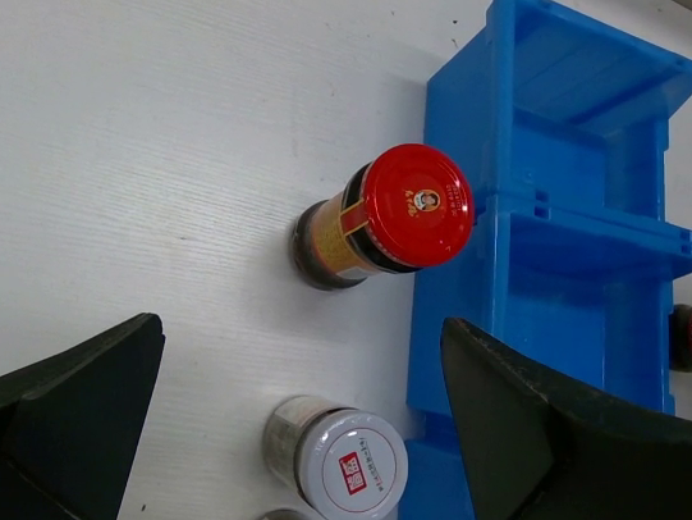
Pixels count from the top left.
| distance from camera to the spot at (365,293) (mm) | 390 |
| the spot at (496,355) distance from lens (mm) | 110 |
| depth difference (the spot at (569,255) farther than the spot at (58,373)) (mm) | 302 |
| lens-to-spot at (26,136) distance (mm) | 310 |
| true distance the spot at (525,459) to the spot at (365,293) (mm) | 302 |
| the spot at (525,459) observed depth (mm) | 88 |
